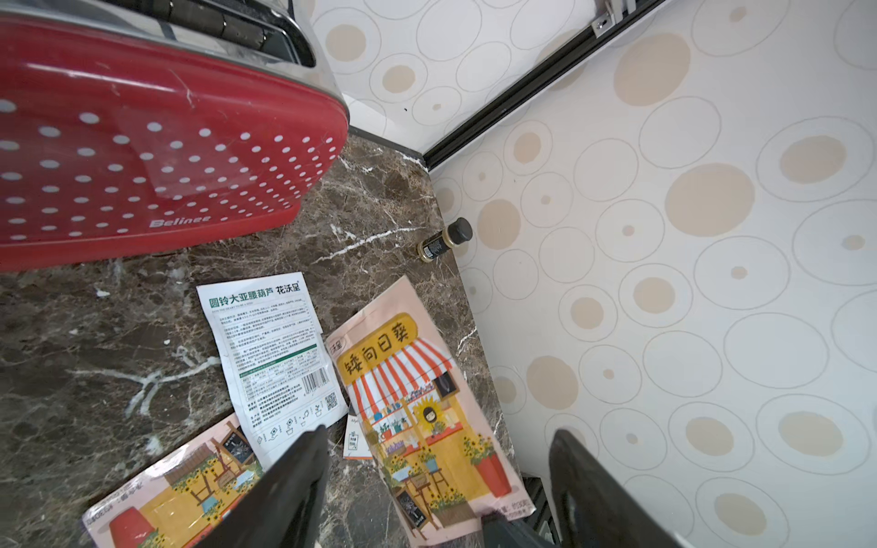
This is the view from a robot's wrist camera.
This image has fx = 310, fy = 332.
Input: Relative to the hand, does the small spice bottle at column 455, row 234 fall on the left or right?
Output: right
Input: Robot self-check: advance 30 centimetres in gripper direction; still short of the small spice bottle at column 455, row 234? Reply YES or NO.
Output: YES.
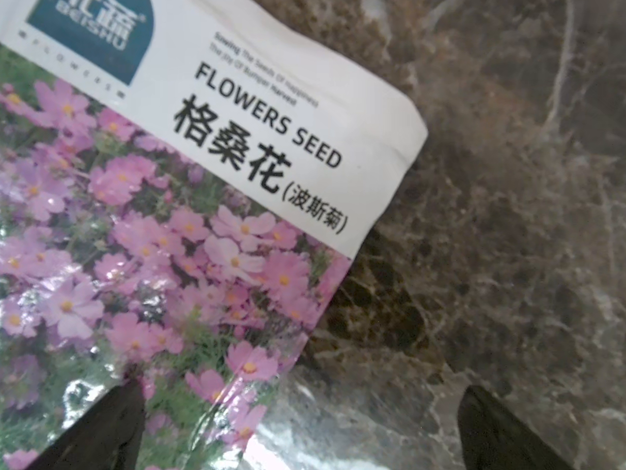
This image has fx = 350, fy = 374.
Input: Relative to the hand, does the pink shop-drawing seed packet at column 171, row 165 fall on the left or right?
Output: left
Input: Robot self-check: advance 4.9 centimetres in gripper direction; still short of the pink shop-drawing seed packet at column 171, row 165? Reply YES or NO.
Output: NO.
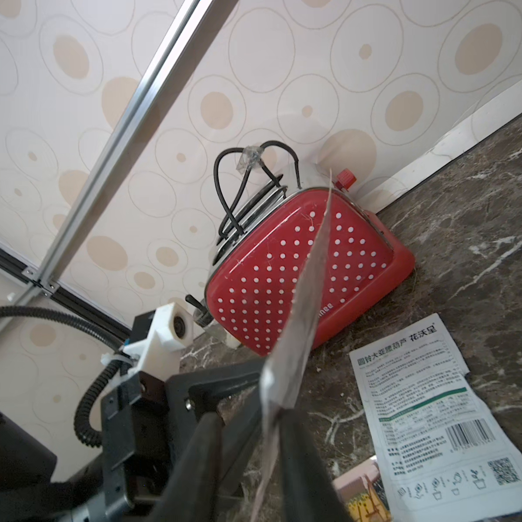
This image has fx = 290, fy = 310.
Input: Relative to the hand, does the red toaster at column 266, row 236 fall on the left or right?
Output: right
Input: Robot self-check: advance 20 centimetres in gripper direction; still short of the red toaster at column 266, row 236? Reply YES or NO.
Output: YES.
